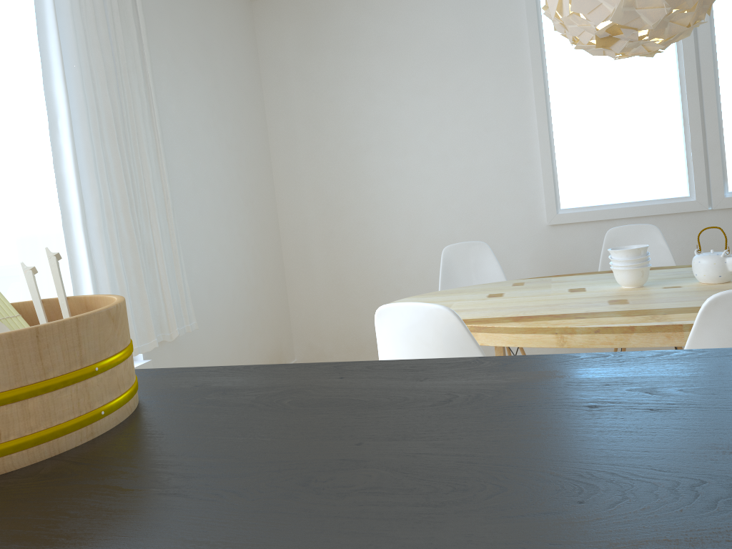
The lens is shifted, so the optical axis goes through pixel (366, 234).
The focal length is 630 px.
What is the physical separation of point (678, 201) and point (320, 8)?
8.74ft

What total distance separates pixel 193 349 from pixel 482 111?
2338mm

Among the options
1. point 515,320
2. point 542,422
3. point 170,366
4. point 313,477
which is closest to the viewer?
point 313,477

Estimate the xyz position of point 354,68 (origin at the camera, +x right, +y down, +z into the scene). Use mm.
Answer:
(-82, -1145, 4375)

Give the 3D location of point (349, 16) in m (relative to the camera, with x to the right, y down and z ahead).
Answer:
(-0.12, -1.50, 4.35)

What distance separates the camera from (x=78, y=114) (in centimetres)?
268

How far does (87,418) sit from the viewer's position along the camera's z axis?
70cm

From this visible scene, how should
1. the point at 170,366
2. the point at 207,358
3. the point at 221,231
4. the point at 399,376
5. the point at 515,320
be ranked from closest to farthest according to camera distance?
1. the point at 399,376
2. the point at 515,320
3. the point at 170,366
4. the point at 207,358
5. the point at 221,231

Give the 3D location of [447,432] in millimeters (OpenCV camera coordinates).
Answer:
(77, 188, 601)

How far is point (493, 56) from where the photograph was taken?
4.10 metres

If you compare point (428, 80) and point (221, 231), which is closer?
point (221, 231)

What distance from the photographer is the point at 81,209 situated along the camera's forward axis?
8.62ft

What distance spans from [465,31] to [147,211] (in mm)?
2355

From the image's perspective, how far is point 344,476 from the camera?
530 millimetres

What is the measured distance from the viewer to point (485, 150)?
4.16 meters

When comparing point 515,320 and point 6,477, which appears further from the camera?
point 515,320

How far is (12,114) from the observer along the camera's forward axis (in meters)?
2.55

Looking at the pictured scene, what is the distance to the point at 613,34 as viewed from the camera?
7.15ft

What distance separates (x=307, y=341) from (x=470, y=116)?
6.50 ft

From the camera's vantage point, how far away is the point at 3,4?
8.40 feet

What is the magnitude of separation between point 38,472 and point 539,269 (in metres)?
3.79

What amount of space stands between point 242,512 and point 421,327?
47.1 inches

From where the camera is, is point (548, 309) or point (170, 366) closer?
point (548, 309)
